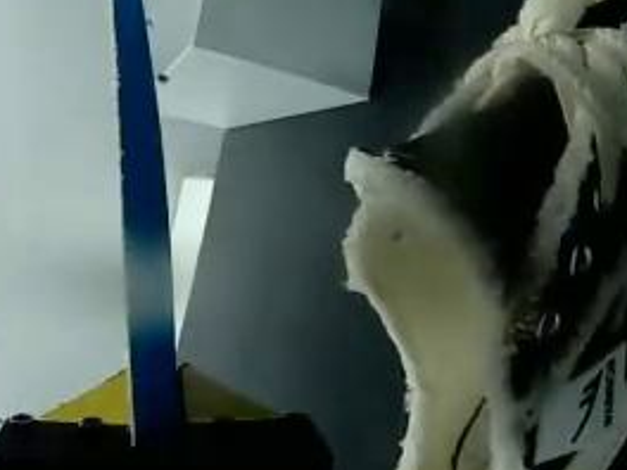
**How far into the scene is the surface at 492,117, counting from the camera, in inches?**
5.0 in

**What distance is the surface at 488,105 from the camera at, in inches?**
5.1 in

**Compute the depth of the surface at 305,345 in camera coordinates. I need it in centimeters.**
39.5 cm

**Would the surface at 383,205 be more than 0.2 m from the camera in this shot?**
no

